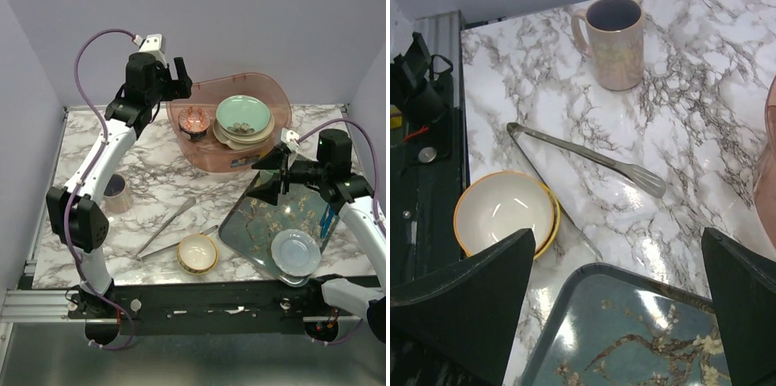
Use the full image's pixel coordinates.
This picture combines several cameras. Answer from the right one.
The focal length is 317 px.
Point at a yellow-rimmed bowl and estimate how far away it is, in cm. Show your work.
Location: (502, 210)
Edges: (454, 212), (560, 216)
Size in pixels = √((560 − 454)² + (216 − 212)²) = 106 px
Actual size ≈ 11.9 cm
Distance = focal length × actual size ÷ size in pixels = 317 × 11.9 ÷ 106 = 35.6 cm
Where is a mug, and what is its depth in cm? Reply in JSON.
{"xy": [613, 40], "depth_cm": 45.4}
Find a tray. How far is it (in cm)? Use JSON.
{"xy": [635, 338], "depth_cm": 36.2}
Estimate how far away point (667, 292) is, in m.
0.379
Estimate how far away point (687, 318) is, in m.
0.368
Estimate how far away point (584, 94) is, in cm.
54.7
